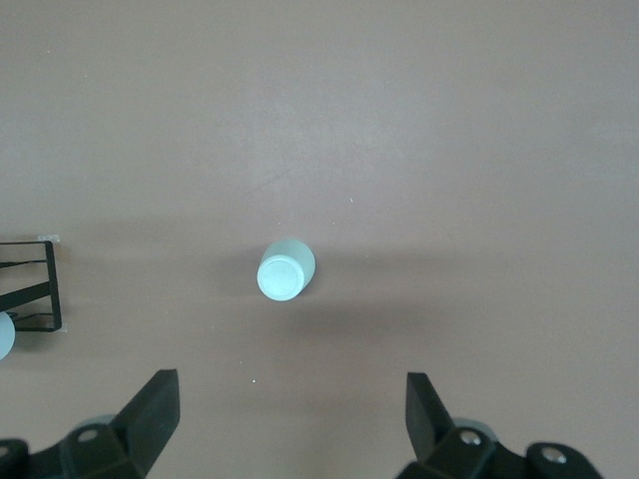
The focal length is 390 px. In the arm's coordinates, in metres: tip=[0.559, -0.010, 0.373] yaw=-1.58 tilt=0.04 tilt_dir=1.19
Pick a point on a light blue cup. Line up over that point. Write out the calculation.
Light blue cup: at (287, 268)
Going straight down, the gripper lands at: (322, 256)
Offset right in the picture ≈ -0.040 m
Offset up in the picture ≈ -0.002 m
Picture right, in the arm's axes = (cos(yaw), sin(yaw)) = (cos(-1.58), sin(-1.58)) = (-0.009, -1.000)
Picture up, in the arm's axes = (-sin(yaw), cos(yaw)) = (1.000, -0.009)
Move = offset right · picture right + offset up · picture up = -0.040 · (-0.009, -1.000) + (-0.002) · (1.000, -0.009) = (-0.002, 0.040) m
Goal = tip + move = (0.559, -0.010) + (-0.002, 0.040) = (0.557, 0.030) m
Length of the move = √((-0.002)² + 0.040²) = 0.040 m
Lined up to begin with (within 0.02 m)? 0.040 ≥ 0.02, so no
